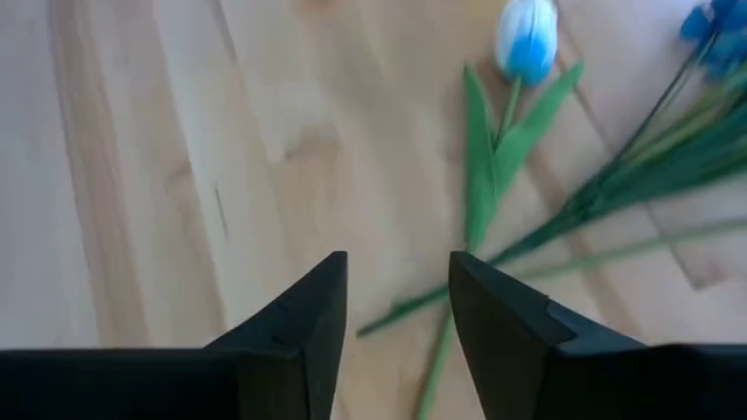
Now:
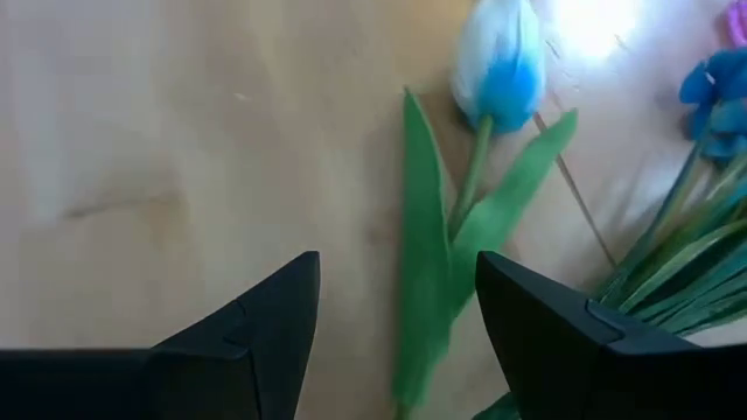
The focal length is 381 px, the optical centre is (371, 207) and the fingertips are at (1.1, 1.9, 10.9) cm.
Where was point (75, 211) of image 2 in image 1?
[286, 155]
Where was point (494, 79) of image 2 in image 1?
[517, 52]
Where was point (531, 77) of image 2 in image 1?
[542, 47]
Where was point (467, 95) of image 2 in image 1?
[502, 63]
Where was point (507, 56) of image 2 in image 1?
[525, 35]
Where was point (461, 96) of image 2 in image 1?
[499, 63]
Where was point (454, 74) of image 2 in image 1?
[494, 46]
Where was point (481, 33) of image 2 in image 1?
[508, 22]
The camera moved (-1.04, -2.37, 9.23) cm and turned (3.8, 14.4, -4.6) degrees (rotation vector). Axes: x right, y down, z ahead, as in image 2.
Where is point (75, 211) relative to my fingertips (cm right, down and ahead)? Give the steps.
In image 1: (286, 155)
Lens distortion: small
Without the rotation = (286, 155) rotated by (-3.8, -14.4, 4.6) degrees = (182, 166)
Shift in x = 182 − 75 = 107 px
Pixels from centre = 182 − 371 = -189 px
Depth = (focal length × move right − pixels from centre × move ahead) ÷ shift = (381 × (-1.04) − (-189) × 9.23) ÷ 107 = (-396.24 − (-1744.47)) ÷ 107 = 1348.23 ÷ 107 = 12.6 cm
Right of the camera ≈ -10.0 cm
Down from the camera ≈ 0.2 cm
Offset = (right, down, depth) − fingertips = (-10.0, 0.2, 12.6) − (1.1, 1.9, 10.9) = (-11.1, -1.7, 1.7) cm
Between the fingers? no
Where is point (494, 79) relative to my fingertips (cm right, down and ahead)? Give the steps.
In image 1: (517, 52)
Lens distortion: small
Without the rotation = (517, 52) rotated by (-3.8, -14.4, 4.6) degrees = (423, 97)
Shift in x = 423 − 494 = -71 px
Pixels from centre = 423 − 371 = 52 px
Depth = (focal length × move right − pixels from centre × move ahead) ÷ shift = (381 × (-1.04) − 52 × 9.23) ÷ (-71) = (-396.24 − 479.96) ÷ (-71) = -876.2 ÷ (-71) = 12.3 cm
Right of the camera = (x − centre x) × depth ÷ focal length = (494 − 371) × 12.3 ÷ 381 = 4.0 cm
Down from the camera = (y − centre y) × depth ÷ focal length = (79 − 207) × 12.3 ÷ 381 = -4.1 cm
Offset = (right, down, depth) − fingertips = (4.0, -4.1, 12.3) − (1.1, 1.9, 10.9) = (2.9, -6.0, 1.4) cm
Between the fingers? no
